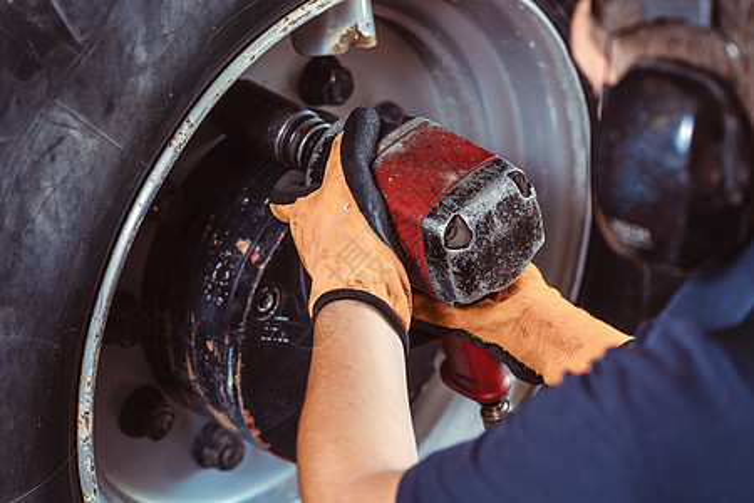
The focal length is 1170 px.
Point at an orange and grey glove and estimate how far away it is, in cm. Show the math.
Location: (347, 227)
Edge pixels: (325, 134), (406, 347)
Apparent size = √((406 - 325)² + (347 - 134)²) = 228 px
Physical size ≈ 18.0 cm
Depth = focal length × physical size / apparent size = 1170 × 18.0 / 228 = 92.4 cm
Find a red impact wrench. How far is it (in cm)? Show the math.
Location: (424, 208)
Edge pixels: (240, 81), (505, 285)
Apparent size = √((505 - 240)² + (285 - 81)²) = 334 px
Physical size ≈ 26.5 cm
Depth = focal length × physical size / apparent size = 1170 × 26.5 / 334 = 92.8 cm
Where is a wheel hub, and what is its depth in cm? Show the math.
Location: (233, 304)
Edge pixels: (213, 150), (247, 438)
Apparent size = √((247 - 213)² + (438 - 150)²) = 290 px
Physical size ≈ 25.9 cm
Depth = focal length × physical size / apparent size = 1170 × 25.9 / 290 = 104.5 cm
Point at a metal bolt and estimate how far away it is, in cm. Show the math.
Location: (126, 321)
Edge pixels: (126, 292), (126, 346)
Apparent size = 346 - 292 = 54 px
Physical size ≈ 4.9 cm
Depth = focal length × physical size / apparent size = 1170 × 4.9 / 54 = 106.2 cm
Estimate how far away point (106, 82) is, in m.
0.81
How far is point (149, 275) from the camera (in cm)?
107.7
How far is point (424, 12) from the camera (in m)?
1.18
